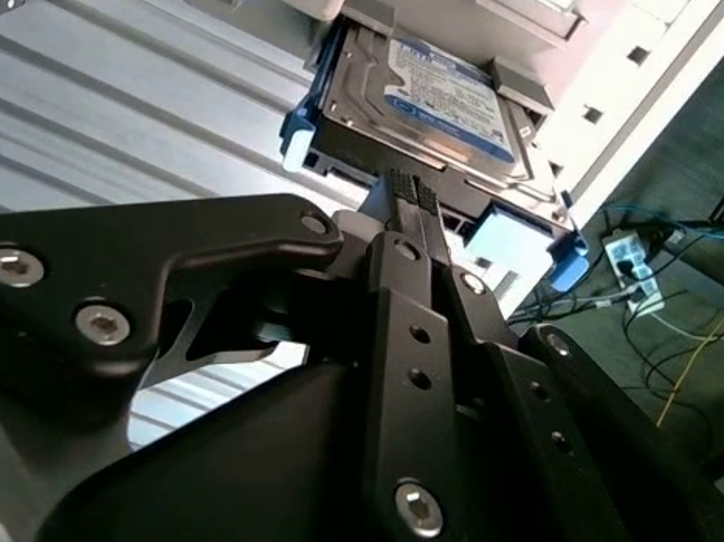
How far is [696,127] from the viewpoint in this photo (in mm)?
1198

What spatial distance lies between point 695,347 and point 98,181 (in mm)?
1518

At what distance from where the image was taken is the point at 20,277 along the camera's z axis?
72 millimetres

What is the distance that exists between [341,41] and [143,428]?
1.339 ft

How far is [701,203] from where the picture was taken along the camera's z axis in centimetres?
129.3

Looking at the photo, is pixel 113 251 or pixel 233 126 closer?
pixel 113 251

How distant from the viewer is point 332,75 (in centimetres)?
23.4

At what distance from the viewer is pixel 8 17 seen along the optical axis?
0.343 meters

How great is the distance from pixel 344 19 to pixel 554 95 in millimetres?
130

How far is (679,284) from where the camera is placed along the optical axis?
135.9 centimetres

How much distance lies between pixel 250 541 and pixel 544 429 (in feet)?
0.147

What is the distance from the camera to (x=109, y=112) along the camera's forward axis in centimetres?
37.3

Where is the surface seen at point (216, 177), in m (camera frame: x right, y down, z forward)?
(-0.094, -0.061, 0.395)

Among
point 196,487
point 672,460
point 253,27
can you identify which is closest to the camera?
point 196,487

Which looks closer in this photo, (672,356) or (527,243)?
(527,243)

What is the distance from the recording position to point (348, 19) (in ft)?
0.964

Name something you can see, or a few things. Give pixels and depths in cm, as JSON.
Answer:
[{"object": "disk", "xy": [436, 101], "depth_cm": 25.7}]

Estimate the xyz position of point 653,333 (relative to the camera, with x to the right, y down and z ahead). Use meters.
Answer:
(0.716, 0.154, 1.500)
